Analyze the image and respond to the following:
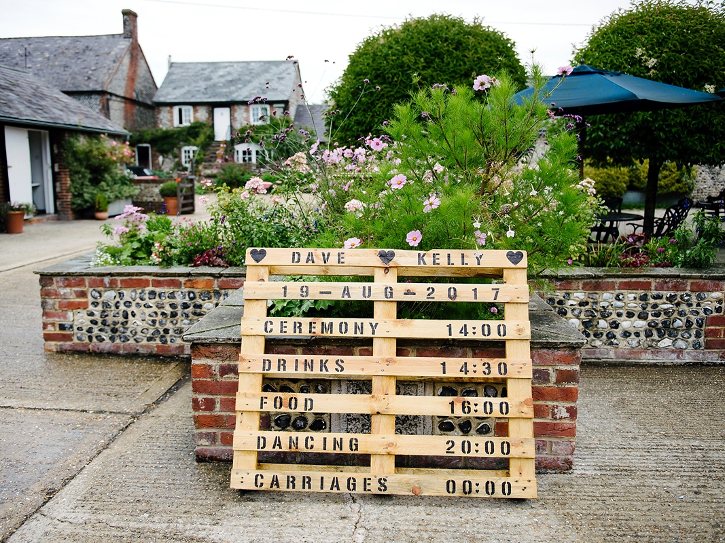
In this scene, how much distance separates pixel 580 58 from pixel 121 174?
536 inches

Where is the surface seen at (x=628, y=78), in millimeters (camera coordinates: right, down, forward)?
(2876, -2088, 6104)

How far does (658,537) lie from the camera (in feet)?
7.34

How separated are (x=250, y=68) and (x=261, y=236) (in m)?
34.1

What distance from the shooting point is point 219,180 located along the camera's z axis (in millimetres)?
23465

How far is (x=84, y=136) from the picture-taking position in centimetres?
1599

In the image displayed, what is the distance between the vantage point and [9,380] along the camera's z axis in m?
3.94

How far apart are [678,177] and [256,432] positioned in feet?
63.0

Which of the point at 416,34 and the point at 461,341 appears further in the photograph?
the point at 416,34

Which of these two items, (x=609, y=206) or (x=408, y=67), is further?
(x=609, y=206)

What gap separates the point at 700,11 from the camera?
25.4 feet

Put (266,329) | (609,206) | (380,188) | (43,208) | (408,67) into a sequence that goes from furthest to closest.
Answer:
1. (43,208)
2. (609,206)
3. (408,67)
4. (380,188)
5. (266,329)

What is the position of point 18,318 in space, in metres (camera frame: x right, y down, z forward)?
(-3.32, 0.46, 5.45)

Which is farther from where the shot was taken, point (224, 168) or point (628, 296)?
point (224, 168)

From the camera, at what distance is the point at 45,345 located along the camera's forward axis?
450 cm

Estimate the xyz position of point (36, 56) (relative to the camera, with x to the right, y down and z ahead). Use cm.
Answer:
(-1611, -1062, 2789)

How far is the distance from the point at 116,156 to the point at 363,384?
15945 mm

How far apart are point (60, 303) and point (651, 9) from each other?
820cm

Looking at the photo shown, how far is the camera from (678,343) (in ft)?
13.8

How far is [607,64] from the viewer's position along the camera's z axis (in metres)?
7.82

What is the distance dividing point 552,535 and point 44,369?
3646 millimetres

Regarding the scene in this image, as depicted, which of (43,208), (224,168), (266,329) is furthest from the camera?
(224,168)

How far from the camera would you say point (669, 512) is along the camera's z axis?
241 cm
